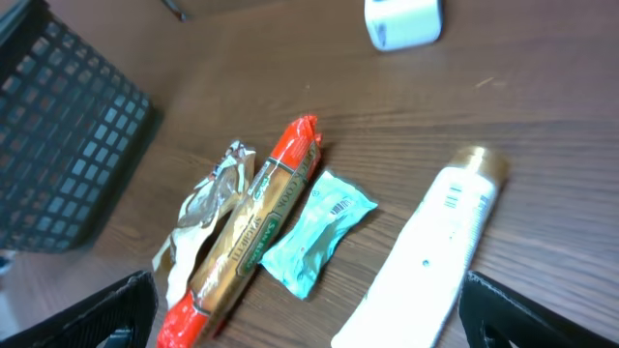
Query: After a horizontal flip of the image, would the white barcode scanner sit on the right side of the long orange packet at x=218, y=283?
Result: no
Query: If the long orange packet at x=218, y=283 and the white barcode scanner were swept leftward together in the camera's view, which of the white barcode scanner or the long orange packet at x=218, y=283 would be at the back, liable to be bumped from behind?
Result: the white barcode scanner
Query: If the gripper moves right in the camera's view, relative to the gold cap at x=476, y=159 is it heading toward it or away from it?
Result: toward it
